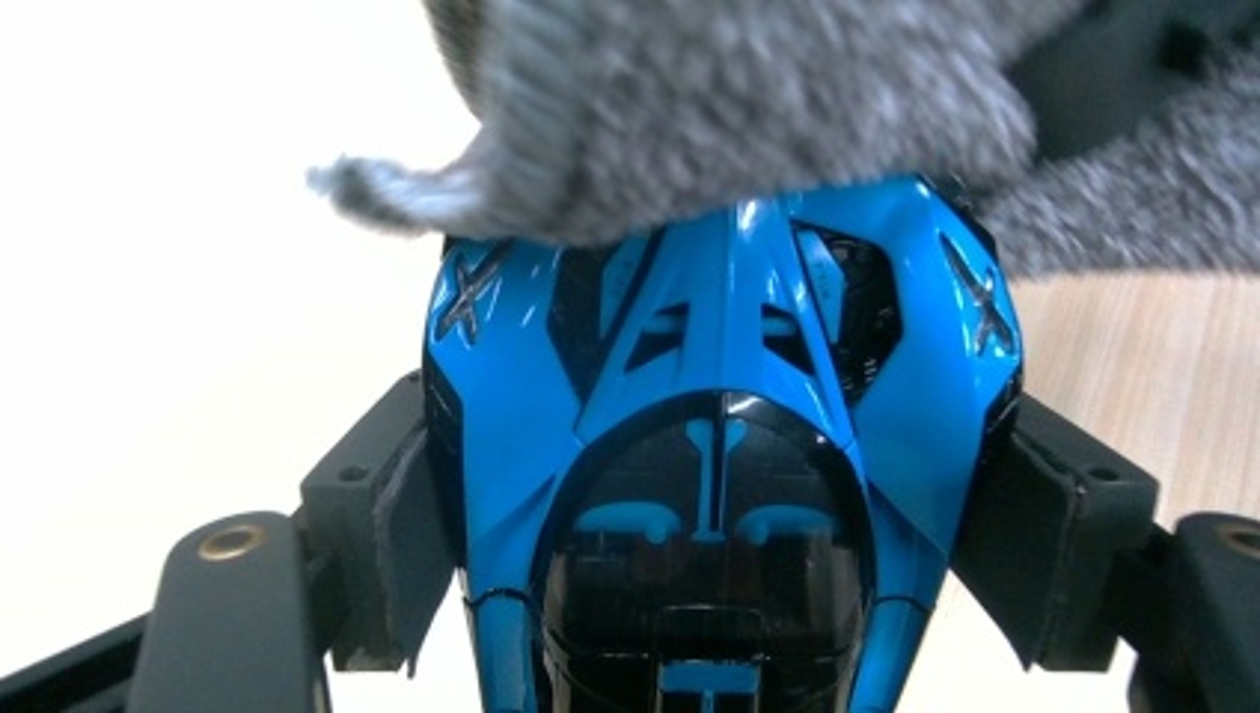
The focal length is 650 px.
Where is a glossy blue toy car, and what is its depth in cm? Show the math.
Location: (723, 387)
Edge pixels: (450, 499), (1004, 430)
Size in the image = sqrt((1004 - 450)**2 + (499 - 430)**2) = 558 px
Real size ~ 6.2 cm
Distance from the camera = focal length * real size / size in the image = 650 * 6.2 / 558 = 7.2 cm
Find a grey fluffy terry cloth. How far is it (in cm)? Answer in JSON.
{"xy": [664, 108], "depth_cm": 6.7}
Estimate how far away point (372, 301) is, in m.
0.211
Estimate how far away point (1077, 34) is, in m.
0.075
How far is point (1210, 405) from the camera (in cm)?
23.9
